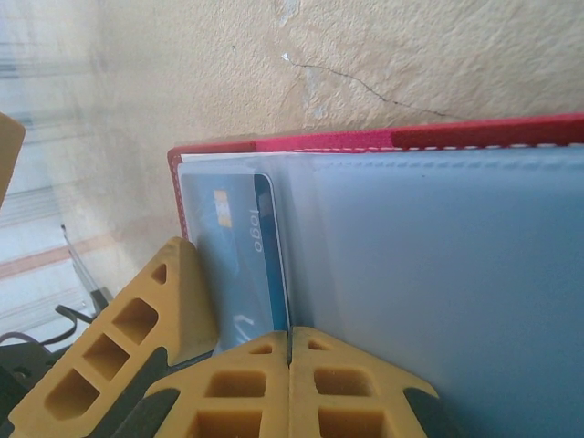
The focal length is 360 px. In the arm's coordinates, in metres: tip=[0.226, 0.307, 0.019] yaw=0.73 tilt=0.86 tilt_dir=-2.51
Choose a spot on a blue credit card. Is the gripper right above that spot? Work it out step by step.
Blue credit card: pixel (240, 265)
Going straight down, the gripper lands at: (308, 336)
Offset right in the picture ≈ -0.022 m
Offset up in the picture ≈ 0.014 m
Picture right, in the arm's axes = (cos(yaw), sin(yaw)) = (cos(0.73), sin(0.73)) = (0.745, 0.667)
Picture up, in the arm's axes = (-sin(yaw), cos(yaw)) = (-0.667, 0.745)
Move = offset right × picture right + offset up × picture up = -0.022 × (0.745, 0.667) + 0.014 × (-0.667, 0.745) = (-0.026, -0.004) m
Target = tip + move = (0.226, 0.307) + (-0.026, -0.004) = (0.200, 0.303) m
Distance to move = √((-0.026)² + (-0.004)²) = 0.026 m
Lined up (within 0.02 m)? 0.026 ≥ 0.02, so no
